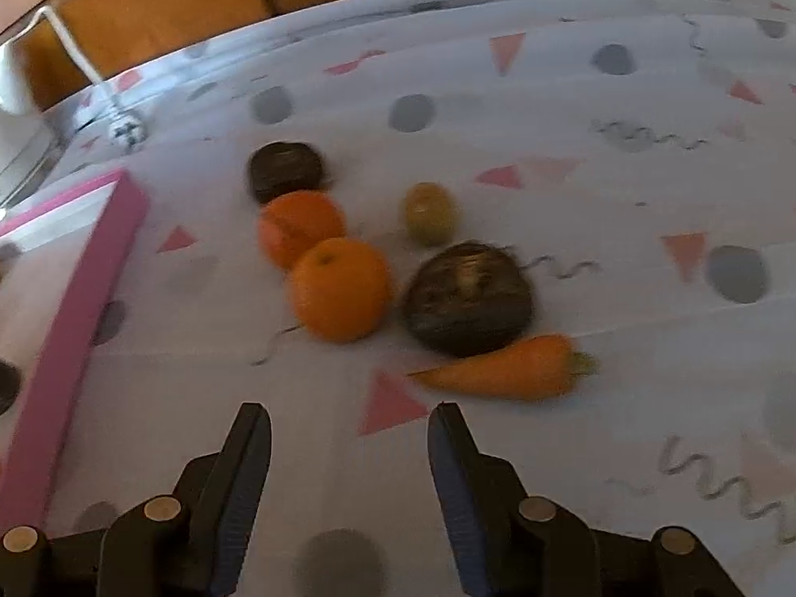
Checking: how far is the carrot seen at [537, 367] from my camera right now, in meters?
About 0.142 m

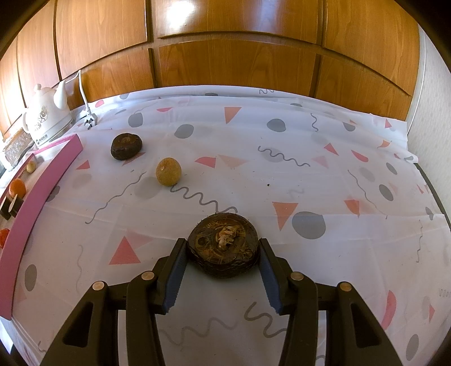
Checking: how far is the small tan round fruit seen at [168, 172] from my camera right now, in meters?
About 0.154 m

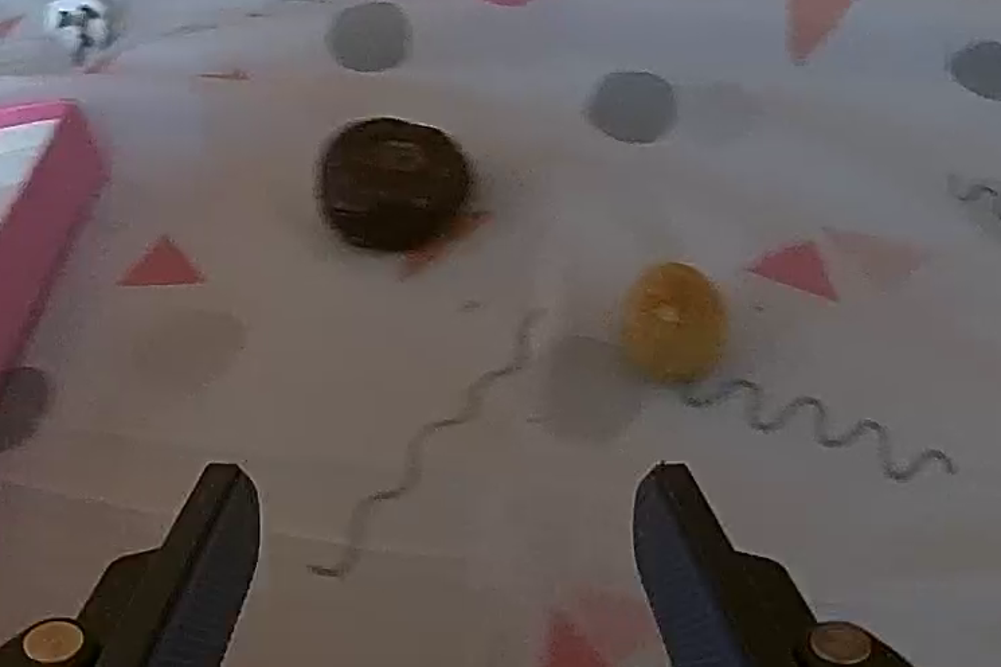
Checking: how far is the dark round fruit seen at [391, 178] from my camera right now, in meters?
About 0.228 m

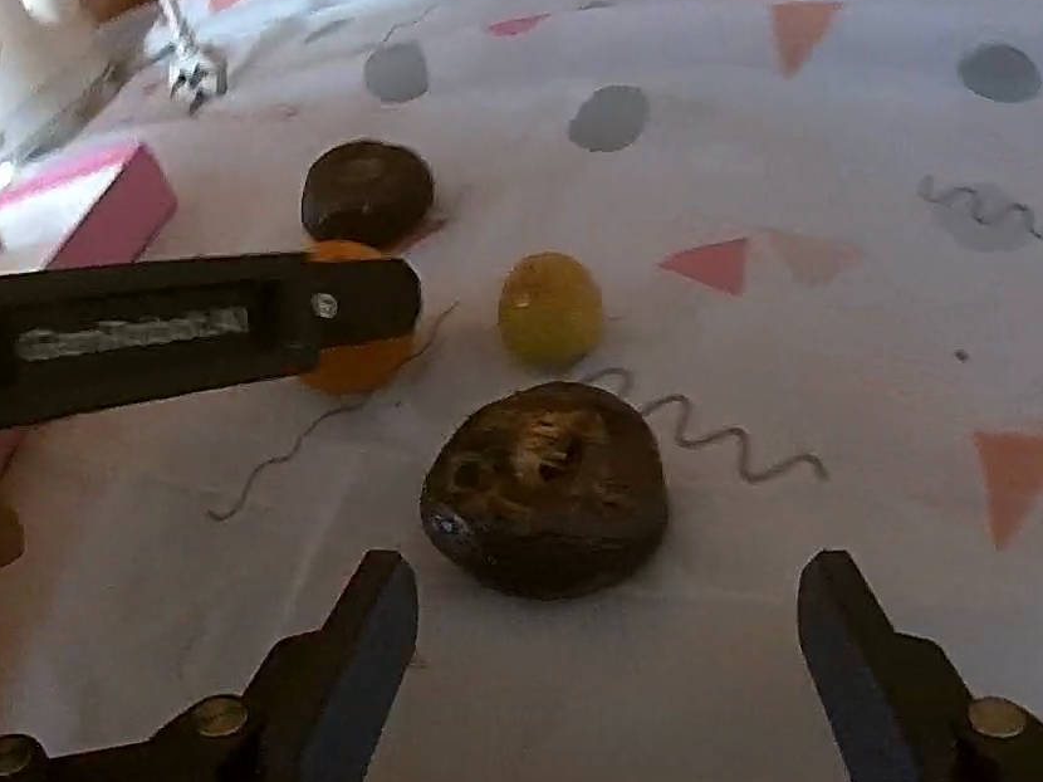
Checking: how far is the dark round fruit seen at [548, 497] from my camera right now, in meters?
About 0.137 m

